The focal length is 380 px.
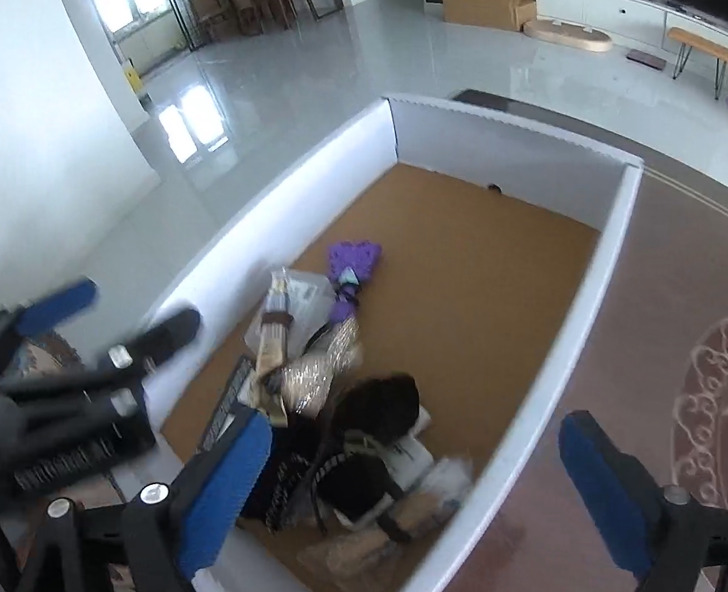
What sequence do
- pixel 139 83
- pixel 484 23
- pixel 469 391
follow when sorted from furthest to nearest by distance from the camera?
pixel 139 83 → pixel 484 23 → pixel 469 391

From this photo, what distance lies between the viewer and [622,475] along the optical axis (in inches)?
2.59

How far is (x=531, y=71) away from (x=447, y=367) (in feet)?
6.883

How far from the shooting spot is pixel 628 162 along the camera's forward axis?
0.260 m

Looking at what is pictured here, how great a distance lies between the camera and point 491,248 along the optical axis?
0.352 meters

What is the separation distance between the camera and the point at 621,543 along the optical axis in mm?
57

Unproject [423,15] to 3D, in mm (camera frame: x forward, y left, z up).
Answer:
(2632, -421, 2414)

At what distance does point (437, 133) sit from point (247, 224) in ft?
0.721

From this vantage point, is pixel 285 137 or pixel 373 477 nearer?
pixel 373 477

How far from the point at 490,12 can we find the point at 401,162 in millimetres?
2553

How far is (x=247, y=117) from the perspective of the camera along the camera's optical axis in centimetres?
217.4

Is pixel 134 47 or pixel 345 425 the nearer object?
pixel 345 425

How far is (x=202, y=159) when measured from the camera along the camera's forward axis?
2.035 m

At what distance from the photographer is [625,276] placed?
1.008ft

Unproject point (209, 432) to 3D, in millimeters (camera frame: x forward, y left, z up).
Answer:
(288, 131, -111)

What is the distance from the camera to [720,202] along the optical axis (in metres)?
0.325

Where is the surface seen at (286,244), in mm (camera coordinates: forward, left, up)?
(393, 81, 53)

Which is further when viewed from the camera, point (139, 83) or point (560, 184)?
point (139, 83)

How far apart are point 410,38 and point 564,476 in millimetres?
2914

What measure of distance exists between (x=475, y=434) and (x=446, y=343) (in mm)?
80

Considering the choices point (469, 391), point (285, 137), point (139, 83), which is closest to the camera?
point (469, 391)

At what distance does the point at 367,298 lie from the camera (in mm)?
353

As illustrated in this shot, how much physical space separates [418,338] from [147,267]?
5.564 ft
